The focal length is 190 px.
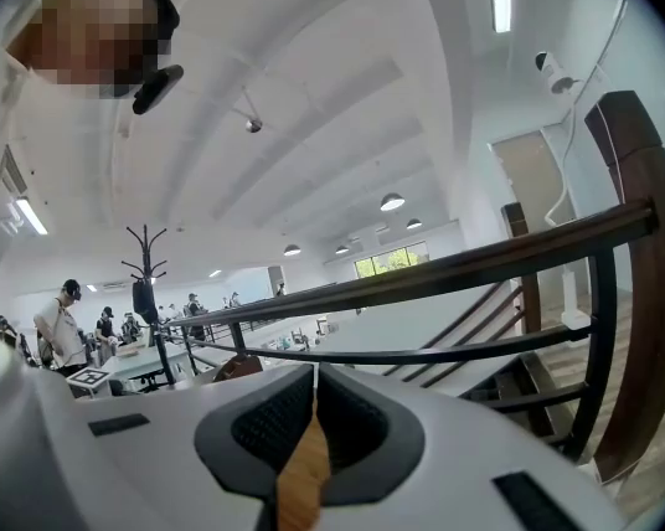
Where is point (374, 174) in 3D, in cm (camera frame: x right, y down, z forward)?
(110.0, -238.5, 462.8)

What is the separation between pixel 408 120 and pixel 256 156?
3.074m

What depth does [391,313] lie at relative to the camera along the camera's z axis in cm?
205.2

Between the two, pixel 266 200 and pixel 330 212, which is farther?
pixel 330 212

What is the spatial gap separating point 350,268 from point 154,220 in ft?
19.745

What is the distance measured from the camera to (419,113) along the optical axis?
108.79 inches

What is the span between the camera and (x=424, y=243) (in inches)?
231.53

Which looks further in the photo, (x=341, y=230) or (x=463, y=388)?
(x=341, y=230)

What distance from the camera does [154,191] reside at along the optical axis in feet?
9.300

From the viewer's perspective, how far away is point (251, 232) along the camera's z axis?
562.5 cm

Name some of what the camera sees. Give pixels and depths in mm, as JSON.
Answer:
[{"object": "dark railing", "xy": [482, 269], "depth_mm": 345}]

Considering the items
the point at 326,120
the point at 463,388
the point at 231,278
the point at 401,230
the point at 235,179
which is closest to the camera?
the point at 463,388

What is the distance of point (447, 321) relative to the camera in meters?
1.683

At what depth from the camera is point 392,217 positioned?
20.844ft

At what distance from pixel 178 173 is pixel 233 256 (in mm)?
2927

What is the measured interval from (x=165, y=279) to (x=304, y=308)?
19.881 feet

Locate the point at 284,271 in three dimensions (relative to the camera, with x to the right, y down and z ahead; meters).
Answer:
(-1.528, 0.174, 5.862)

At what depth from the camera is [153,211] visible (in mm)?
3349
